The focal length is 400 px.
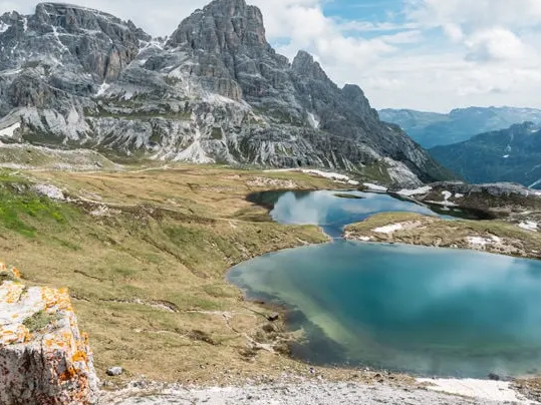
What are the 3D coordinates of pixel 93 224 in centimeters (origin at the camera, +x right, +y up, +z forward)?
(-3324, -418, 7449)

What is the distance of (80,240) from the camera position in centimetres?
6902

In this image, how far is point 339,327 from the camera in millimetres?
61471

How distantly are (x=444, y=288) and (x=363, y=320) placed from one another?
25.4 m

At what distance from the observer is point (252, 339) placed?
54195 mm

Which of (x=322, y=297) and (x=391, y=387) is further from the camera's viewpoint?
(x=322, y=297)

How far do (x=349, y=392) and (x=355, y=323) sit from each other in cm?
2272

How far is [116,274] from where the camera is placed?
62079 millimetres

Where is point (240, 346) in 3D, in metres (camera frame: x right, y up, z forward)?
(-3.86, -18.18, 50.76)

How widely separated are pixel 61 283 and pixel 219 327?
21.4 m

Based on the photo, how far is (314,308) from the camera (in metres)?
67.5

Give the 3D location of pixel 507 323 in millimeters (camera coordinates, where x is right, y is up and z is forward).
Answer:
(38557, -19849, 67580)

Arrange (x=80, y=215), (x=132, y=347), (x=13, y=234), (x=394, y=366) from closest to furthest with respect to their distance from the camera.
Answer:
1. (x=132, y=347)
2. (x=394, y=366)
3. (x=13, y=234)
4. (x=80, y=215)

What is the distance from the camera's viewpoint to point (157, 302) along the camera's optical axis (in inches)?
2265

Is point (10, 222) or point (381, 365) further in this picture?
point (10, 222)

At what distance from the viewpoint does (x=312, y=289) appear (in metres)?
75.1

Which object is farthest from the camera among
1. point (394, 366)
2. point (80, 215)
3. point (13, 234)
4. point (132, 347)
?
point (80, 215)

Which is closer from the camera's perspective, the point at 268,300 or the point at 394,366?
the point at 394,366

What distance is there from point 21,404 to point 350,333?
5010 centimetres

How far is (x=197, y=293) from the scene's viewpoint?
212 feet

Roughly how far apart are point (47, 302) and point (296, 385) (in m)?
30.2

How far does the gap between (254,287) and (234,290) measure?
5849mm

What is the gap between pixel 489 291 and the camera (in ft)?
267
